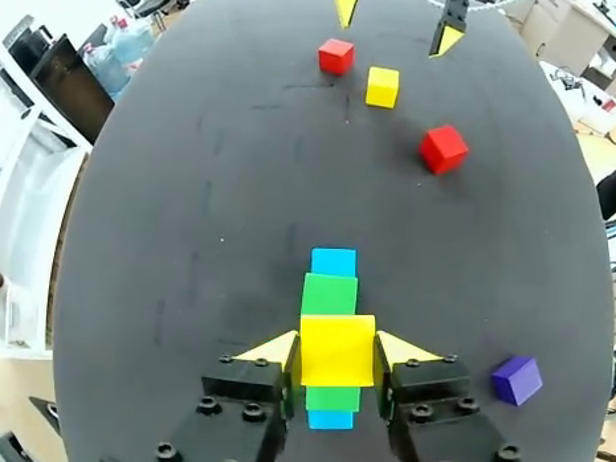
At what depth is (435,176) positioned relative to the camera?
23.8 centimetres

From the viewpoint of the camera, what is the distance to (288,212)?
239mm

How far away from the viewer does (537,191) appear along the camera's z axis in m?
0.224

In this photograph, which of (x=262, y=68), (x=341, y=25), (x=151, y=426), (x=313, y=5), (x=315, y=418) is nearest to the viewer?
(x=315, y=418)

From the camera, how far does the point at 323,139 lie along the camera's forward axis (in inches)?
10.23

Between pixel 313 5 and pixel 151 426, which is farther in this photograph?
pixel 313 5

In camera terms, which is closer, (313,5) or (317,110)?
(317,110)

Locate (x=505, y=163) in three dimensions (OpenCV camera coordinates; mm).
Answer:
(209, -73, 237)

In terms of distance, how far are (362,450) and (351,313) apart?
13.2cm

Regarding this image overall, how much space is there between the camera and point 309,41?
318mm

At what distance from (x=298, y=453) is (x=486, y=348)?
17.9 cm

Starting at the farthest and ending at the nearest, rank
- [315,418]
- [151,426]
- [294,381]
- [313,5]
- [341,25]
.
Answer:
[313,5], [341,25], [151,426], [315,418], [294,381]

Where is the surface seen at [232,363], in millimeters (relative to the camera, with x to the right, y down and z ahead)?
(-25, 42, 80)

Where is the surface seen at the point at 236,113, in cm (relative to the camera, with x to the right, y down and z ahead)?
(-8.1, -12.9, 28.3)

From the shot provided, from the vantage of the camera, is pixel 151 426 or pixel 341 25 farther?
pixel 341 25

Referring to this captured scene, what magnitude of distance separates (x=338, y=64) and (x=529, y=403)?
40.6 cm

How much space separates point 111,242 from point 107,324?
8.6 centimetres

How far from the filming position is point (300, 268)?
22.3 cm

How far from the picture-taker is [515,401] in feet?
0.463

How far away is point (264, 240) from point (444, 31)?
25.7 cm

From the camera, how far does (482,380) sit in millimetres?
176

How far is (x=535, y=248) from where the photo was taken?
0.206 metres

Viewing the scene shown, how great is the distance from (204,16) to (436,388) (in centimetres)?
60.2
